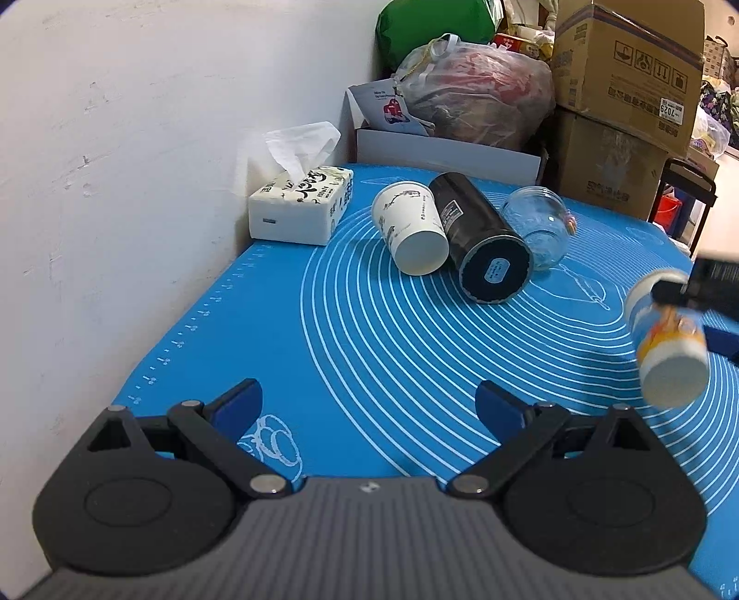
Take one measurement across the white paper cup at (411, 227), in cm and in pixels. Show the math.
Actual span ≈ 5.4 cm
Endpoints: (383, 237), (439, 219)
Span in pixels = √((439 - 383)² + (237 - 219)²) = 59 px
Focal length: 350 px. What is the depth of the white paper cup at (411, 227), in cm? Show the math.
Distance from the camera = focal length · actual span / span in pixels = 350 · 5.4 / 59 = 32.0 cm
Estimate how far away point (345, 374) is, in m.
0.22
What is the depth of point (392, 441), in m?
0.18
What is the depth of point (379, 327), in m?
0.26
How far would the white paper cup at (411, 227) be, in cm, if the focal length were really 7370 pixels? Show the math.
Distance from the camera = focal length · actual span / span in pixels = 7370 · 5.4 / 59 = 674.5 cm
